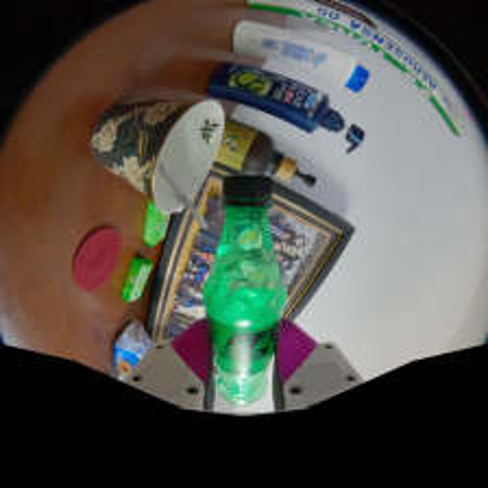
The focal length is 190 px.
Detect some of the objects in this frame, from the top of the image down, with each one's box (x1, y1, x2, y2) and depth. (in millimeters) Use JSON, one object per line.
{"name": "dark blue pump bottle", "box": [209, 63, 344, 133], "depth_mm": 195}
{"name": "black floral mug", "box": [91, 100, 224, 211], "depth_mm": 93}
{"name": "brown pump bottle", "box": [216, 120, 316, 187], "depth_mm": 234}
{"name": "framed group photo", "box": [148, 163, 355, 340], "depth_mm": 390}
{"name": "small green box", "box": [144, 200, 170, 246], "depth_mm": 273}
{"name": "red round coaster", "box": [72, 229, 122, 292], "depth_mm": 181}
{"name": "small green box", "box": [122, 257, 152, 303], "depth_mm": 281}
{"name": "blue and white packet", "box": [113, 320, 152, 375], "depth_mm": 302}

